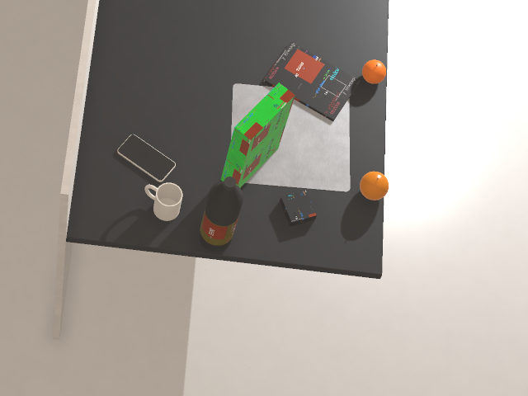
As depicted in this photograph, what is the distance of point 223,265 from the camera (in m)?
4.546

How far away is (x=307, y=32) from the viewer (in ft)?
13.641

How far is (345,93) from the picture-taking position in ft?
13.350

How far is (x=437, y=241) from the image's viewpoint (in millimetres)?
4699

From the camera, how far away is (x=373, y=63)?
406.7cm

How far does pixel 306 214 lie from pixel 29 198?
1.102m

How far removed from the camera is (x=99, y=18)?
407.5 cm

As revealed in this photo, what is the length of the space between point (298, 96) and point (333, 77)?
0.124m

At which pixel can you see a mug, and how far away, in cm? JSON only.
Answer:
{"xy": [166, 200], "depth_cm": 383.7}

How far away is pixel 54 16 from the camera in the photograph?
487.7cm

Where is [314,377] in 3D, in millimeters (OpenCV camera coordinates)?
(155, 548, 4418)

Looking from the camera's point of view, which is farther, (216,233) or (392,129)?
(392,129)

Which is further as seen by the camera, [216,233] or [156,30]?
[156,30]

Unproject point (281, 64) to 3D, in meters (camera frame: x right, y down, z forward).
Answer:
(0.050, -0.376, 4.082)

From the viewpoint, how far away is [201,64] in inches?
159.62

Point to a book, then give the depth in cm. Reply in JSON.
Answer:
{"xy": [312, 81], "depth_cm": 407.2}

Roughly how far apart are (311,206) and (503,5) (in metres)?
1.662

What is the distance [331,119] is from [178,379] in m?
0.941

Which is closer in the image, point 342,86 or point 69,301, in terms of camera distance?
point 342,86
